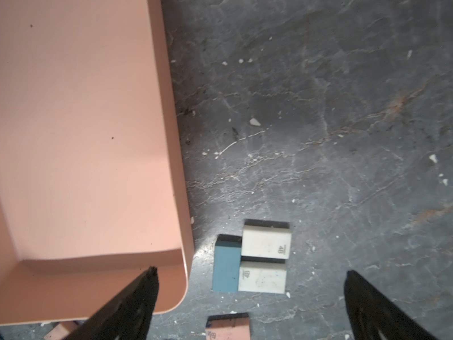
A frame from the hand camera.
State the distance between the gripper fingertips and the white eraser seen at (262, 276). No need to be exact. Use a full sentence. From the end effector fingertips to the white eraser seen at (262, 276) it is 97 mm.
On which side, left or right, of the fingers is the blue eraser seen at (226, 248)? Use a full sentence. Measured against the claw, the blue eraser seen at (226, 248) lies left.
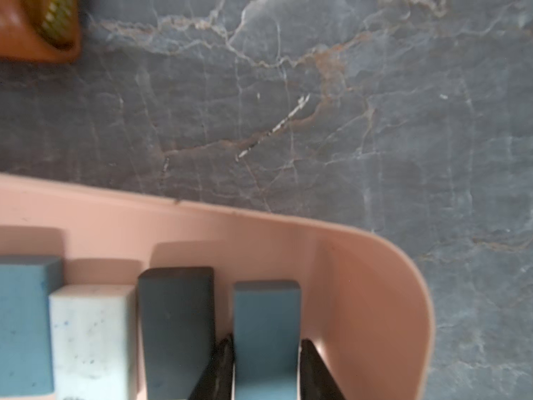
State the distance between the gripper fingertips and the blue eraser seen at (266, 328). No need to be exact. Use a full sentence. From the end effector fingertips to the blue eraser seen at (266, 328) it is 14 mm.
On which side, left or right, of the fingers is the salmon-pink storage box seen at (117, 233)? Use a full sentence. Measured against the claw, the salmon-pink storage box lies left.
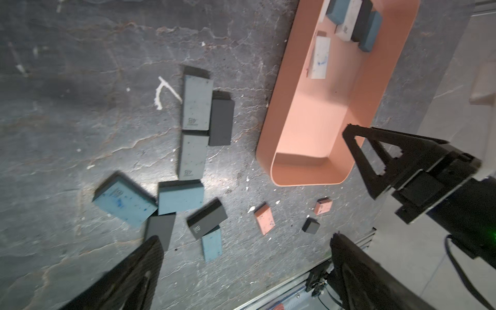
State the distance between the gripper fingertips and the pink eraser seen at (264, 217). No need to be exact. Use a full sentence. From the end effector fingertips to the pink eraser seen at (264, 217) it is 173 mm.
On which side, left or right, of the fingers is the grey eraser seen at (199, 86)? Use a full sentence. Measured against the claw, the grey eraser seen at (199, 86) lies left.
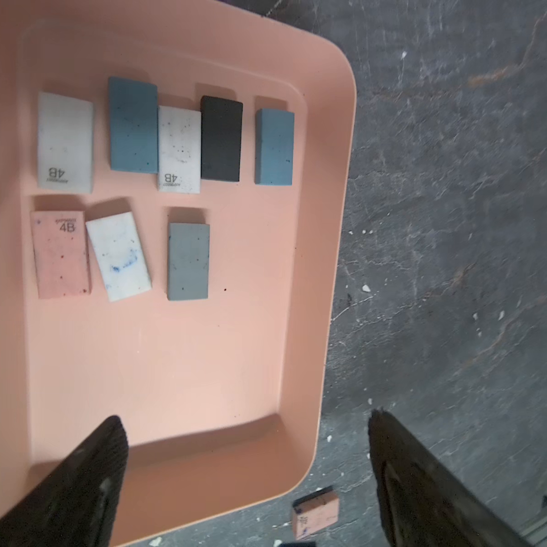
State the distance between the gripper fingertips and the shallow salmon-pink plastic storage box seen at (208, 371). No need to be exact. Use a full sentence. From the end effector fingertips to the shallow salmon-pink plastic storage box it is 123 mm.
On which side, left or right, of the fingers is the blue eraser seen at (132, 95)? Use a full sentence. Measured against the claw, the blue eraser seen at (132, 95) lies left.
